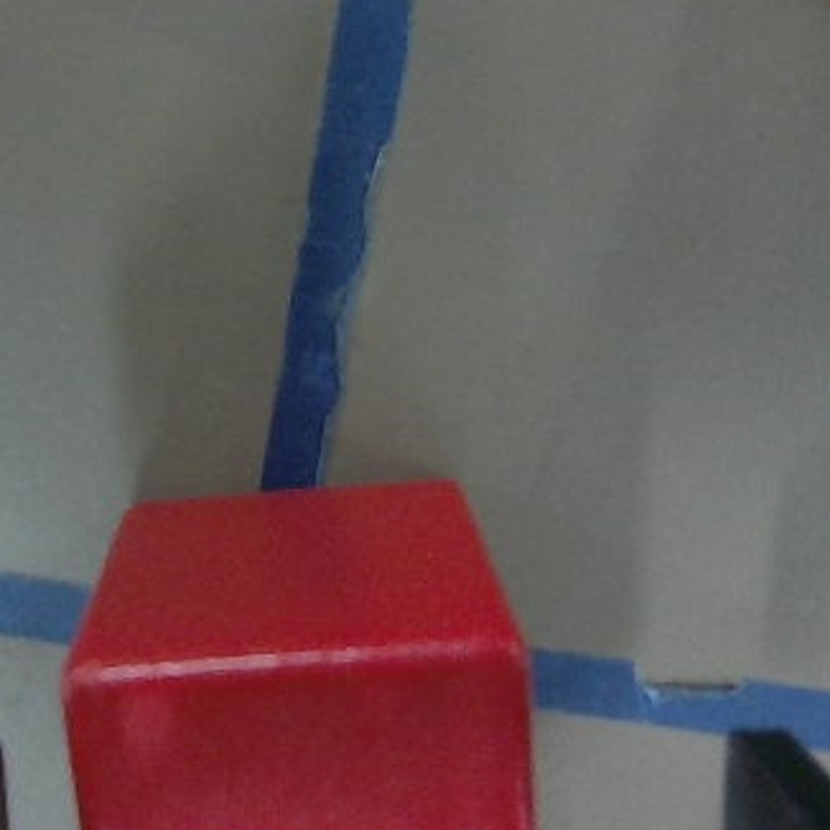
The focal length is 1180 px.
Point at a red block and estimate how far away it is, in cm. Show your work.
Location: (301, 681)
Edges: (70, 726), (528, 712)
Size in the image = sqrt((528 - 70)^2 + (726 - 712)^2) = 458 px
Actual size ≈ 4.8 cm
Depth = focal length * actual size / size in the image = 1180 * 4.8 / 458 = 12.4 cm
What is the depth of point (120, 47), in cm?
15.6
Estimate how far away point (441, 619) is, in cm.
12.7
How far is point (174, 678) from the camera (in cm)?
12.3
